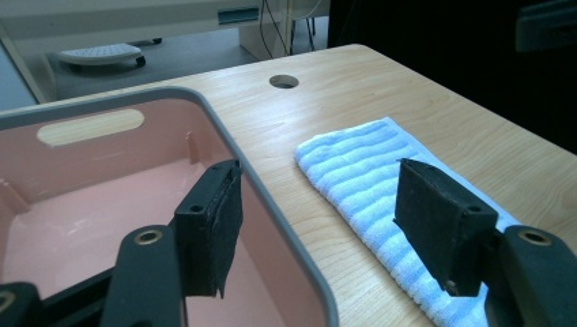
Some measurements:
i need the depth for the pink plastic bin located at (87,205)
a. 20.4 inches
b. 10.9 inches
b.
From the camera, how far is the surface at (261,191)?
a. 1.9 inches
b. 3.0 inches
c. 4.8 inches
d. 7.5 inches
d.
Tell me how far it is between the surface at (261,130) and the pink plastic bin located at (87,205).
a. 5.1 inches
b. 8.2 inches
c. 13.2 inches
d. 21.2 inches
b.
